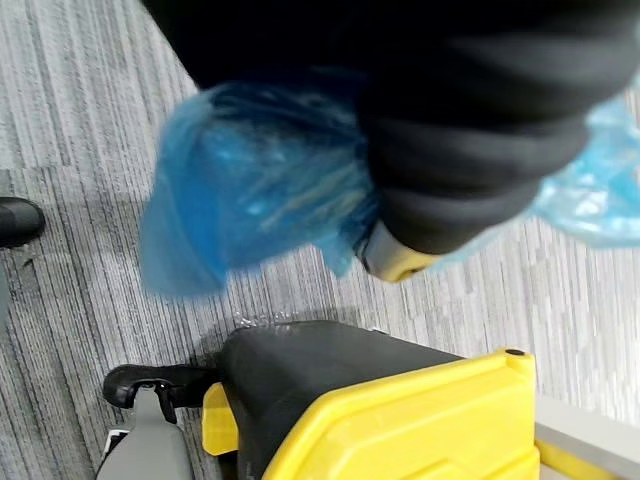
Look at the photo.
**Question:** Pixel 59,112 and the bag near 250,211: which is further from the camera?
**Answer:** pixel 59,112

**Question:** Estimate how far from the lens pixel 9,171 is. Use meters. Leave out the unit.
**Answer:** 0.456

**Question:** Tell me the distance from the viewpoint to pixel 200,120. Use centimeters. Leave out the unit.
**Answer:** 8.1

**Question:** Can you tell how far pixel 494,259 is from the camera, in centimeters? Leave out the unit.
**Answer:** 104.9

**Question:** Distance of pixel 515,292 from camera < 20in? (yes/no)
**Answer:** No

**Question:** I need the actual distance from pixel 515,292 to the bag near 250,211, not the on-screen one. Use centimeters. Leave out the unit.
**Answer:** 126.9

